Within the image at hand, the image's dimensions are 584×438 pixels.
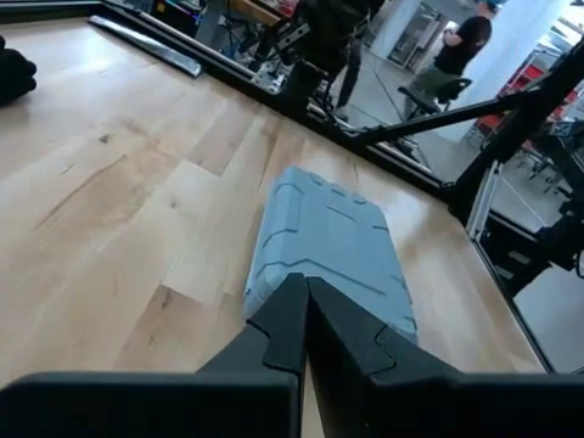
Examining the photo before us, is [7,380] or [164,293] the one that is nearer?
[7,380]

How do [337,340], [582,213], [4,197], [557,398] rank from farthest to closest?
[582,213] > [4,197] > [337,340] > [557,398]

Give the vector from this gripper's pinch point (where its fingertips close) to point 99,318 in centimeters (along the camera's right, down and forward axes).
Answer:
(-11.5, 3.8, 11.1)

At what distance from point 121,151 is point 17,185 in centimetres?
11.1

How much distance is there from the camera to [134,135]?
40.0cm

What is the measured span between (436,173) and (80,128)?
63.7 centimetres

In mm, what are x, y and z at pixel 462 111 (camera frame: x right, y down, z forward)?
(301, -191, 718)

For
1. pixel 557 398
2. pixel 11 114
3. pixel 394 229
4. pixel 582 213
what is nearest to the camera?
pixel 557 398

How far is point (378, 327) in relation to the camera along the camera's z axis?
2.89 inches

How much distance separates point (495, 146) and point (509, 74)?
3950mm

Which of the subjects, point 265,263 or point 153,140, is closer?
point 265,263

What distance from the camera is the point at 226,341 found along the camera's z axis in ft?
0.834

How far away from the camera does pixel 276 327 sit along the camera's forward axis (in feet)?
0.238

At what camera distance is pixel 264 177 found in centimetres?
47.0

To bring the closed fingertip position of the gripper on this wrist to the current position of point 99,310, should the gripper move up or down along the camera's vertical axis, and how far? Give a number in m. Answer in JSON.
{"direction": "down", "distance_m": 0.034}

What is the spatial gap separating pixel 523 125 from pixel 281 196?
0.559 metres

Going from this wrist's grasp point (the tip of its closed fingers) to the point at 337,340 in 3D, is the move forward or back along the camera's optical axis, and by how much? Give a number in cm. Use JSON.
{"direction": "back", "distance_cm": 3.9}

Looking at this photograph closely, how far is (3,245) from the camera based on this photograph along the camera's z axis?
8.89 inches

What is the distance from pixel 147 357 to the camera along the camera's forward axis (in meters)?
0.217

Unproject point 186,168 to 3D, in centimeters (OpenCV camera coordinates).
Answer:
(-10.8, -5.2, 39.8)

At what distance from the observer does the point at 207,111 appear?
1.793 ft

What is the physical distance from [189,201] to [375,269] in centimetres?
17.4

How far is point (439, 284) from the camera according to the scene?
1.542 ft

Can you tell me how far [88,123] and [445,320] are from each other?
40.9 centimetres

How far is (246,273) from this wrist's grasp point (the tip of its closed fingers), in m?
0.212

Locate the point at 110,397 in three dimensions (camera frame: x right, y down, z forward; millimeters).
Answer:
(-16, 16, 34)
